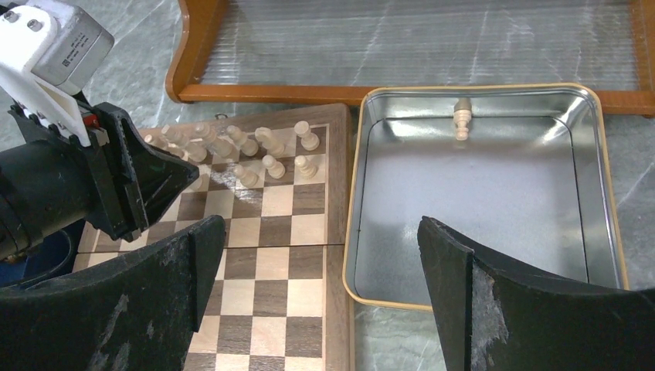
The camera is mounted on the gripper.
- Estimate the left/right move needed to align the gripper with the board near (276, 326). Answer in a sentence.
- The left-right offset of the board near (276, 326) with respect to the end effector is 42 mm to the left.
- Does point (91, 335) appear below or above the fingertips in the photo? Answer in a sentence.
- In the photo, point (91, 335) is below the fingertips.
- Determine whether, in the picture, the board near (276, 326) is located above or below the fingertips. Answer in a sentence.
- In the picture, the board near (276, 326) is below the fingertips.
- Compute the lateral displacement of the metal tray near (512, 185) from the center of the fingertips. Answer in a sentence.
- The left/right gap between the gripper fingers and the metal tray near (512, 185) measures 163 mm to the right.
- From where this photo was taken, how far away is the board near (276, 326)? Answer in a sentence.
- The camera sees the board near (276, 326) at a depth of 277 mm.
